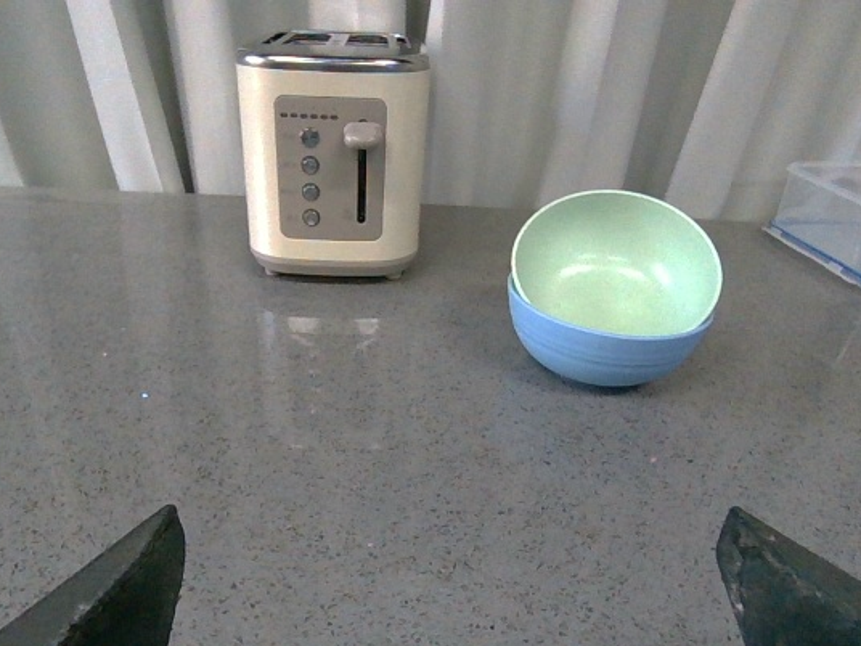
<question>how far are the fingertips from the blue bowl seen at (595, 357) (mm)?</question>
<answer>316 millimeters away.</answer>
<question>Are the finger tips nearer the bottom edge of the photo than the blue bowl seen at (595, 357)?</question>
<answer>Yes.</answer>
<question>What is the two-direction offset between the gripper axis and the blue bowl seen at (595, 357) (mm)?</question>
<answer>Shift 120 millimeters right and 106 millimeters down.</answer>
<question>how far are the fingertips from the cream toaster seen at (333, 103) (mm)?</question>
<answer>444 millimeters away.</answer>
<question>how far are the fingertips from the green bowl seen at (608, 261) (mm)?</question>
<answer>419 millimeters away.</answer>
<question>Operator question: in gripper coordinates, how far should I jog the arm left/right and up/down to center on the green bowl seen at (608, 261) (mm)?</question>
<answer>It's 156 millimeters right and 81 millimeters down.</answer>
